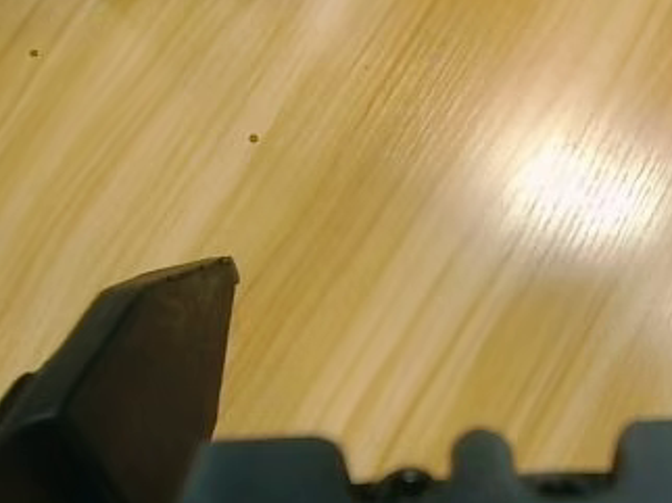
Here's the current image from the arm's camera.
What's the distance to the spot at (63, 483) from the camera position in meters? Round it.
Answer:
0.08
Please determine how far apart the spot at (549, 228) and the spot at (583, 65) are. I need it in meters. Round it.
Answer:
0.08
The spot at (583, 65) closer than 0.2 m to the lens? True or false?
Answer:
false
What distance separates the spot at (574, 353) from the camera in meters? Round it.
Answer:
0.26
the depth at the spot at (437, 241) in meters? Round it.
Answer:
0.28
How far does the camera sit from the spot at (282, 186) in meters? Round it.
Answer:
0.29
